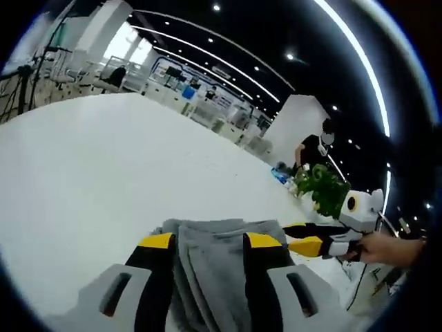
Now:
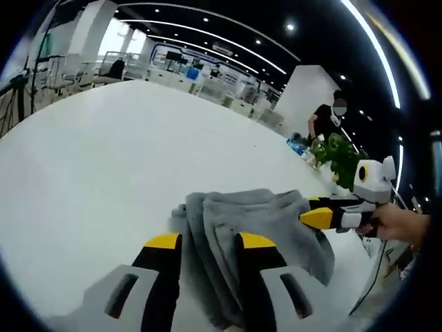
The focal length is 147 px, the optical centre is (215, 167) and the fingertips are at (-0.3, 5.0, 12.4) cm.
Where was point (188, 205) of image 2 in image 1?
[165, 228]
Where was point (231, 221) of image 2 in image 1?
[203, 246]
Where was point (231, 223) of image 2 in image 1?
[203, 247]
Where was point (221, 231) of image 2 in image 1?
[194, 252]
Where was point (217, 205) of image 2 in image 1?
[190, 232]
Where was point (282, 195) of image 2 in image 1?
[257, 223]
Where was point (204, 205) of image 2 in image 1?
[179, 230]
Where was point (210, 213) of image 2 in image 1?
[184, 237]
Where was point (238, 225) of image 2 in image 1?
[210, 250]
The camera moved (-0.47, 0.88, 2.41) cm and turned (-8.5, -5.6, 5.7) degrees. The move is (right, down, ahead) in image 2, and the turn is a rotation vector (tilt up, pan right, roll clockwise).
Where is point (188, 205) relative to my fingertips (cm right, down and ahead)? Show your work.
In image 1: (165, 228)
Lens distortion: small
With the camera's turn undone = (165, 228) rotated by (8.5, 5.6, -5.7) degrees = (187, 206)
Parallax in x = 187 - 188 = -1 px, too small to triangulate
Depth ≈ 14.9 cm
Right of the camera = (x - centre x) · depth / focal length = (188 - 215) · 14.9 / 147 = -2.7 cm
Down from the camera = (y - centre y) · depth / focal length = (205 - 167) · 14.9 / 147 = 3.9 cm
Offset = (right, down, depth) - fingertips = (-2.7, 3.9, 14.9) - (-0.3, 5.0, 12.4) = (-2.4, -1.1, 2.5) cm
Between the fingers? no
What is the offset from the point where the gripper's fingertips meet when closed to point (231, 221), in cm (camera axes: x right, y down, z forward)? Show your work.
In image 1: (203, 246)
Lens distortion: too large to triangulate
Depth ≈ 13.5 cm
Right of the camera ≈ 1.6 cm
Down from the camera ≈ 5.2 cm
Offset = (right, down, depth) - fingertips = (1.6, 5.2, 13.5) - (-0.3, 5.0, 12.4) = (1.9, 0.2, 1.1) cm
Between the fingers? maybe
